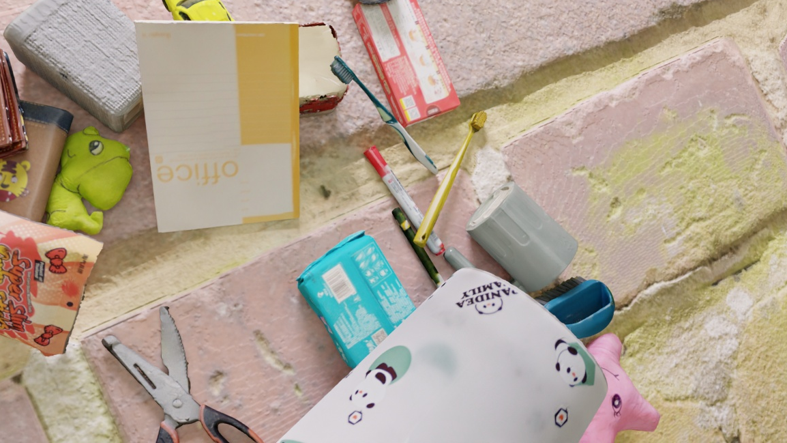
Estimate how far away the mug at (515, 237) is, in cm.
72.1
